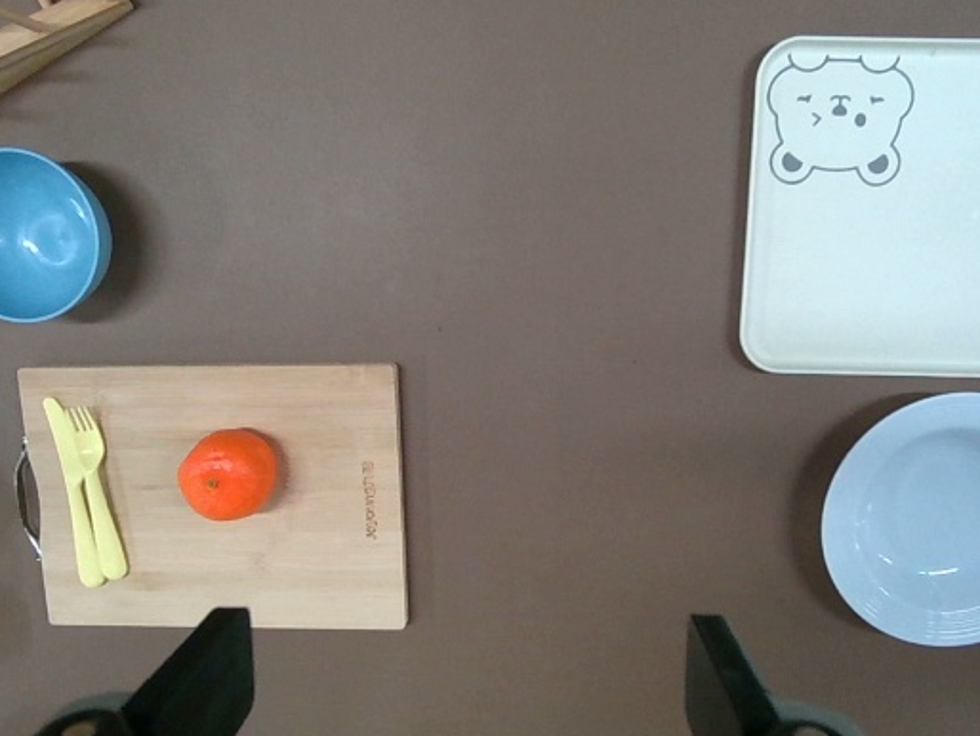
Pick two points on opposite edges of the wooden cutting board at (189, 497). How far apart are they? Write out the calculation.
Physical size ≈ 32.3 cm
Edges: (41, 499), (402, 496)
Size in the image = √((402 − 41)² + (499 − 496)²) = 361 px
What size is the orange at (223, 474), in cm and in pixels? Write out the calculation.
Physical size ≈ 7.6 cm
Edges: (178, 474), (277, 474)
Size in the image = 277 − 178 = 99 px
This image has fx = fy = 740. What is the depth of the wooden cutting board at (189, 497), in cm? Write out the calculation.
Depth = focal length × physical size / size in the image = 740 × 32.3 / 361 = 66.2 cm
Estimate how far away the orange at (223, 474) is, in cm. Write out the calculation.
Depth = focal length × physical size / size in the image = 740 × 7.6 / 99 = 56.8 cm
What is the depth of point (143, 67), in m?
0.603
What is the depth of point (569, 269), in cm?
61.8
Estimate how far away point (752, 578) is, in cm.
65.6
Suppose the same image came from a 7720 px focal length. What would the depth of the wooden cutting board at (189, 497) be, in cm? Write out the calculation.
Depth = focal length × physical size / size in the image = 7720 × 32.3 / 361 = 690.7 cm
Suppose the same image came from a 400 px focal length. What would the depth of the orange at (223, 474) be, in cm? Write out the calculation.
Depth = focal length × physical size / size in the image = 400 × 7.6 / 99 = 30.7 cm
